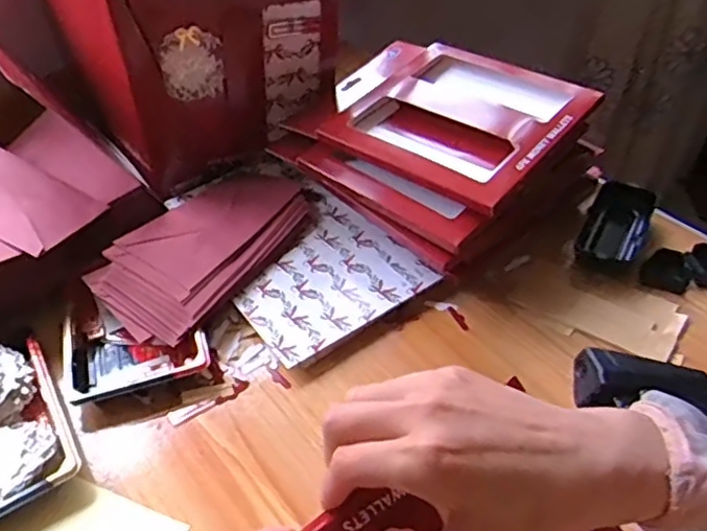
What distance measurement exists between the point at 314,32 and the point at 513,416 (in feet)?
1.505

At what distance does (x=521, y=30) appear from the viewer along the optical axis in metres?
1.502

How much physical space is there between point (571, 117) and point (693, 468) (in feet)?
1.206

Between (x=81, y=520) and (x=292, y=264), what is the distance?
27.1 centimetres

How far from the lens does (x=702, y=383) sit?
1.238 feet

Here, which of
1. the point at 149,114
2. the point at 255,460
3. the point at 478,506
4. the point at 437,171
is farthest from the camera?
the point at 149,114

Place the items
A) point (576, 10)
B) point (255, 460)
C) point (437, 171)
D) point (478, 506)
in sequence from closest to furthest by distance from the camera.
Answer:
point (478, 506), point (255, 460), point (437, 171), point (576, 10)

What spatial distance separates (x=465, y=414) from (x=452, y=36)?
4.372 feet

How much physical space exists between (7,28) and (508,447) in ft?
2.254

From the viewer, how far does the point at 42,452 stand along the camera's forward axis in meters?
0.459

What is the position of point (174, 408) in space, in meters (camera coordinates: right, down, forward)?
(-0.141, 0.113, 0.508)

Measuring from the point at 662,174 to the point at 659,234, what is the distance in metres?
1.311

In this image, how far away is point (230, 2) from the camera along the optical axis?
609mm

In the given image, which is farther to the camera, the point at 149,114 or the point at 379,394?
the point at 149,114

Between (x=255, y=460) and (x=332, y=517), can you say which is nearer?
(x=332, y=517)

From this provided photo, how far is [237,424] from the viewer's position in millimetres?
497

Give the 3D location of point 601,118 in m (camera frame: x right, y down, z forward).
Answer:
(0.595, -0.354, 1.609)

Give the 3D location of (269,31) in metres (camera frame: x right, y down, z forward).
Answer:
(-0.079, -0.221, 0.613)

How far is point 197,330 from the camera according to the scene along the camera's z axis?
532 millimetres

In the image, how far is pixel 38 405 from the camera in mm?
500

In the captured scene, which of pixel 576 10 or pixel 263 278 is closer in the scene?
pixel 263 278

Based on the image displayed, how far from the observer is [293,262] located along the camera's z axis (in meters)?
0.601

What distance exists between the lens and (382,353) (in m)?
0.539
